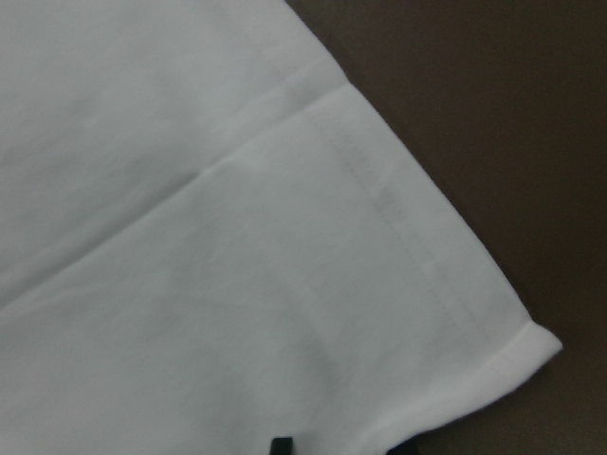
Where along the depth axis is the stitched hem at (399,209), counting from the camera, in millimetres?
159 mm
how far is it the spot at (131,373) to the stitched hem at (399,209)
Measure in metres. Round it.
0.11 m
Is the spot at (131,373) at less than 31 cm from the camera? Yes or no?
yes
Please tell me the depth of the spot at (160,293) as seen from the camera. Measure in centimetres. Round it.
16 cm
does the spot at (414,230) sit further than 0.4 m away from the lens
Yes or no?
no
